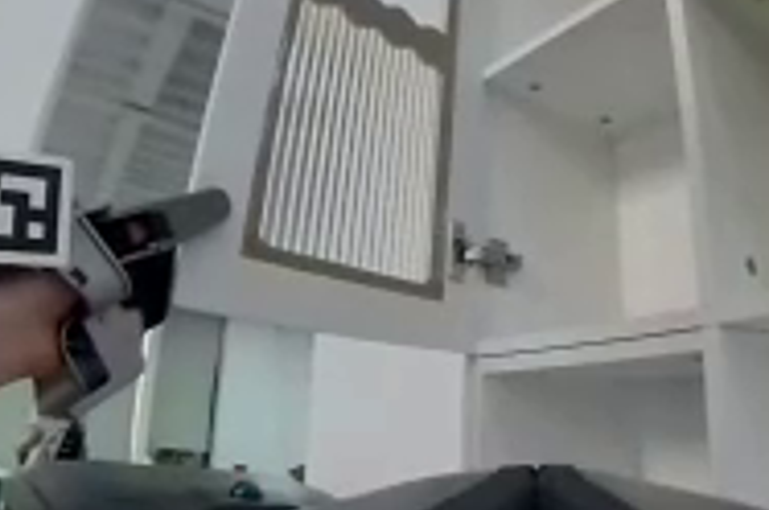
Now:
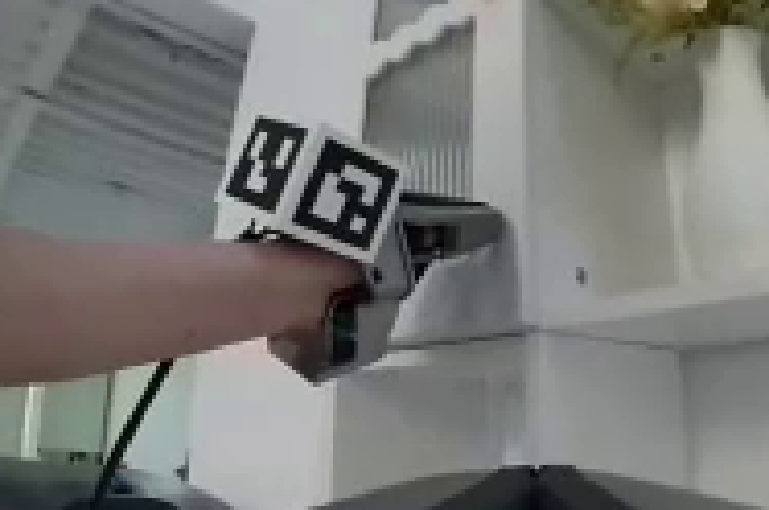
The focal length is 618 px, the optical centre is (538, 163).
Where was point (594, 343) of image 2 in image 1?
[761, 337]
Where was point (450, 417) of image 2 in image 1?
[593, 417]
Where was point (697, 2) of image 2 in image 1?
out of view
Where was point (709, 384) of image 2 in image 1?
out of view
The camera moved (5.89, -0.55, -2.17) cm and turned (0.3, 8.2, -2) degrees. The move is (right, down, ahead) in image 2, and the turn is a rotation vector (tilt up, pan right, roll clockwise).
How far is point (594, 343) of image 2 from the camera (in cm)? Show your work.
In image 1: (761, 337)
Lens distortion: too large to triangulate
Estimated depth ≈ 49.5 cm
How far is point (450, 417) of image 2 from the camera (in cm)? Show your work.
In image 1: (593, 417)
Lens distortion: too large to triangulate
Estimated depth ≈ 68.9 cm
